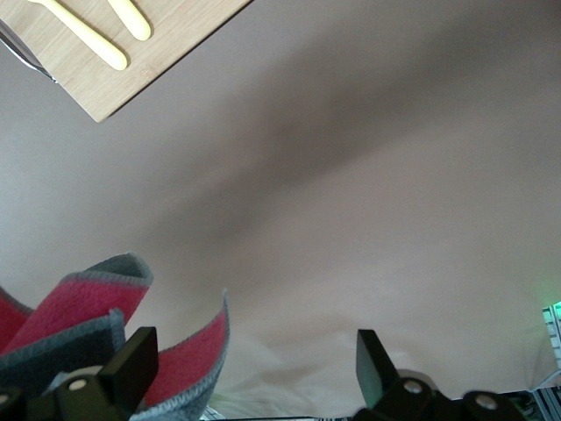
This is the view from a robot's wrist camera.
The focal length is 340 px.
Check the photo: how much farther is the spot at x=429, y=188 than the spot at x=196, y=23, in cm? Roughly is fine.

~9 cm.

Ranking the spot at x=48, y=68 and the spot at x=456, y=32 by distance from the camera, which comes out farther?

The spot at x=48, y=68.

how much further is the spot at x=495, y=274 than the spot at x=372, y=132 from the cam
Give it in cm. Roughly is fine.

~11 cm.

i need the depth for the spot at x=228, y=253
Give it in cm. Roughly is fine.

~56 cm.

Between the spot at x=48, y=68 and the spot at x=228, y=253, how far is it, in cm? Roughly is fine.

~34 cm.

